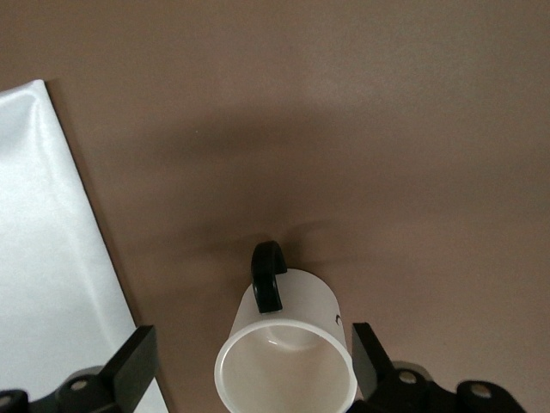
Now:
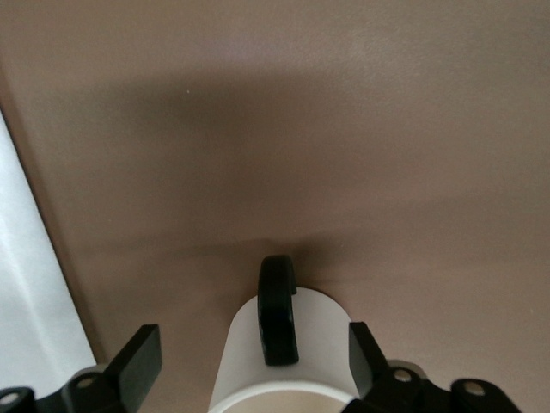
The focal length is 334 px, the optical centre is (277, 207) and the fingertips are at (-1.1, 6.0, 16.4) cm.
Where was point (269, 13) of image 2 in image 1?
[247, 74]
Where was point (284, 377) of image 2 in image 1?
[272, 318]
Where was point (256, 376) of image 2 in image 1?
[252, 320]
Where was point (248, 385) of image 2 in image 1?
[246, 326]
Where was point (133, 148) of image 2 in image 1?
[161, 174]
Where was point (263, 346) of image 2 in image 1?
[257, 303]
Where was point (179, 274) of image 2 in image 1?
[198, 265]
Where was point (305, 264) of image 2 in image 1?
[294, 250]
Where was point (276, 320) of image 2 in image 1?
[264, 280]
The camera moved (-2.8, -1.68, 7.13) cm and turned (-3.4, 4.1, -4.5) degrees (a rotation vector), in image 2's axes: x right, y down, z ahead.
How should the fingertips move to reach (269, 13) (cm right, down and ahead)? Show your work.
Same point in image 1: (247, 74)
Lens distortion: small
Without the rotation = (247, 74) rotated by (3.4, -4.1, 4.5) degrees = (233, 46)
Shift in x = 233 − 269 = -36 px
Pixels from centre = 233 − 277 = -44 px
Depth = (focal length × move right − pixels from centre × move ahead) / shift = (334 × (-2.8) − (-44) × 7.13) / (-36) = (-935.2 − (-313.72)) / (-36) = -621.48 / (-36) = 17.3 cm
Right of the camera = (x − centre x) × depth / focal length = (269 − 277) × 17.3 / 334 = -0.4 cm
Down from the camera = (y − centre y) × depth / focal length = (13 − 207) × 17.3 / 334 = -10.0 cm
Offset = (right, down, depth) − fingertips = (-0.4, -10.0, 17.3) − (-1.1, 6.0, 16.4) = (0.7, -16.0, 0.9) cm
If I closed now, would that point be between the fingertips? no
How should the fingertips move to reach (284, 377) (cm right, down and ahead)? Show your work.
Same point in image 1: (272, 318)
Lens distortion: small
Without the rotation = (272, 318) rotated by (3.4, -4.1, 4.5) degrees = (241, 295)
Shift in y = 295 − 377 = -82 px
Pixels from centre = 295 − 207 = 88 px
Depth = (focal length × move down − pixels from centre × move ahead) / shift = (334 × (-1.68) − 88 × 7.13) / (-82) = (-561.12 − 627.44) / (-82) = -1188.56 / (-82) = 14.5 cm
Right of the camera = (x − centre x) × depth / focal length = (284 − 277) × 14.5 / 334 = 0.3 cm
Down from the camera = (y − centre y) × depth / focal length = (377 − 207) × 14.5 / 334 = 7.4 cm
Offset = (right, down, depth) − fingertips = (0.3, 7.4, 14.5) − (-1.1, 6.0, 16.4) = (1.4, 1.4, -1.9) cm
If I closed now, would that point be between the fingertips? maybe
